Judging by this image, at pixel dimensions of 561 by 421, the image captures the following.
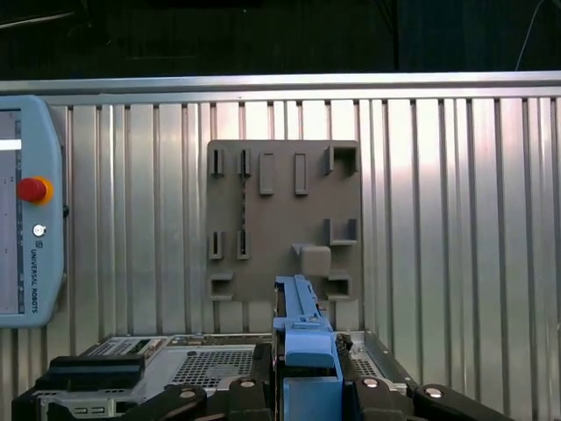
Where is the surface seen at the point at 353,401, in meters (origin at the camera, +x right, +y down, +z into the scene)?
(0.024, 0.059, 0.110)

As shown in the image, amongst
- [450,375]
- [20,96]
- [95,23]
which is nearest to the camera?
[20,96]

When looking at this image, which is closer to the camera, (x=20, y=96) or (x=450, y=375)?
(x=20, y=96)

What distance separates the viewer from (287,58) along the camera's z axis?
1.296 metres

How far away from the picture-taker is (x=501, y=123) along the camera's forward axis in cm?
48.1

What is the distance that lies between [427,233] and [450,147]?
12.4 cm

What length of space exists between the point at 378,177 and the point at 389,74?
145mm

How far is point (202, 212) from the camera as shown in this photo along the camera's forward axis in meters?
0.473

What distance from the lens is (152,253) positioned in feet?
1.546

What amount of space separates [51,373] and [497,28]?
1690 mm

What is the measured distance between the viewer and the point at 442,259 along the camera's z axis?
0.478 metres

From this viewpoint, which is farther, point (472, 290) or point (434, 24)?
point (434, 24)

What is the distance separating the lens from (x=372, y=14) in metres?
1.302

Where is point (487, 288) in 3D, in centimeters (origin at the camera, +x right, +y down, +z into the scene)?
(29.0, 10.2, 47.8)

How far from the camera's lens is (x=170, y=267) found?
18.55 inches

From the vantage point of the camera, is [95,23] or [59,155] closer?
[59,155]

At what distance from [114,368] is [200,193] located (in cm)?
23.3

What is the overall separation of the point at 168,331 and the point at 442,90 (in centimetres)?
50.2

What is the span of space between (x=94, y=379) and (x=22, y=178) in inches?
10.58

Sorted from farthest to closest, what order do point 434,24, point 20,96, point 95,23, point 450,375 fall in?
point 434,24
point 95,23
point 450,375
point 20,96

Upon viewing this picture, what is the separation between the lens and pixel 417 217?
479 millimetres

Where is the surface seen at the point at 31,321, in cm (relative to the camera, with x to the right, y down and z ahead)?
(-30.9, 13.2, 42.8)

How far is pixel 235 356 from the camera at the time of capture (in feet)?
1.263
